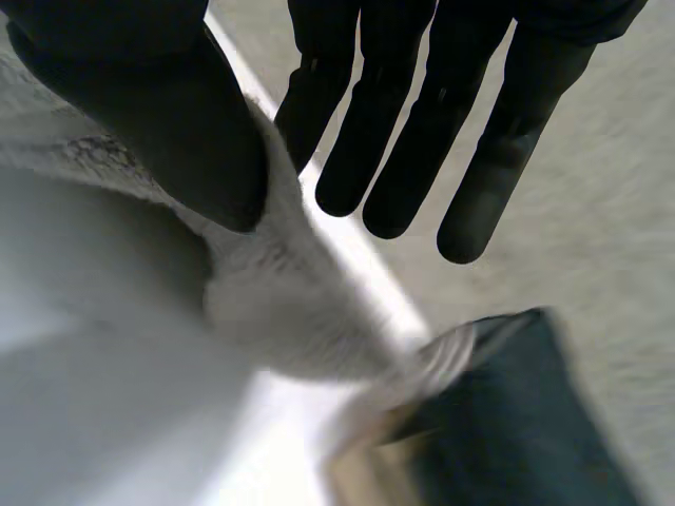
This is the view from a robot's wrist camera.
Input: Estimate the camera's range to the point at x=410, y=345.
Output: 58.3 centimetres.
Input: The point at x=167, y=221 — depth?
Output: 32.2 centimetres.
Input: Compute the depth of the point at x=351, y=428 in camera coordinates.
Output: 35.8 centimetres.
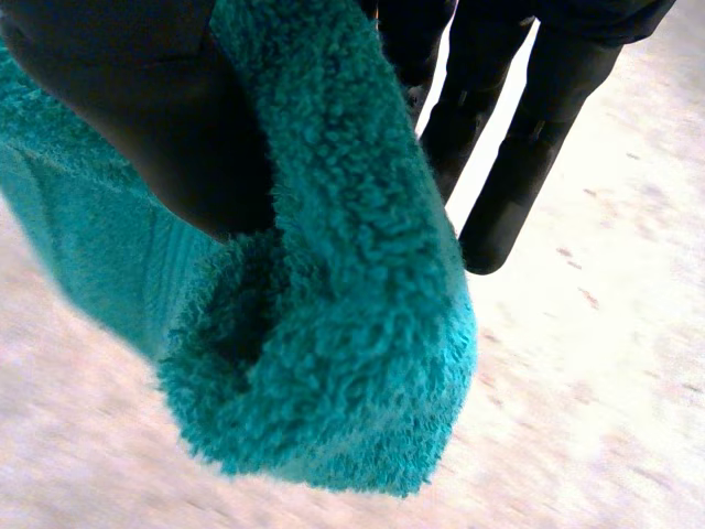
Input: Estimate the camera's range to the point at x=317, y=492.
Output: 45.2 centimetres.
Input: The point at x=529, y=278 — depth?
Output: 60.0 centimetres.
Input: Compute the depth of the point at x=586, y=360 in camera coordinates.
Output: 57.1 centimetres.
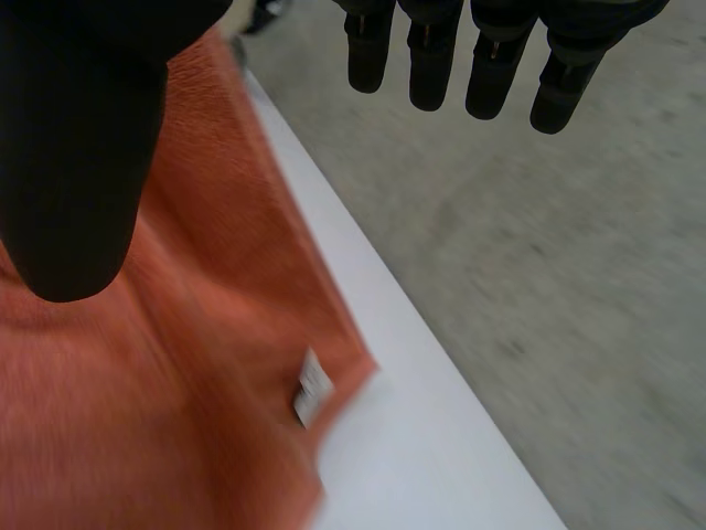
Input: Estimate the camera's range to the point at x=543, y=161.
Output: 51.8 centimetres.
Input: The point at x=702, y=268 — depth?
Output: 42.6 centimetres.
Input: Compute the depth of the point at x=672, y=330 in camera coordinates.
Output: 43.5 centimetres.
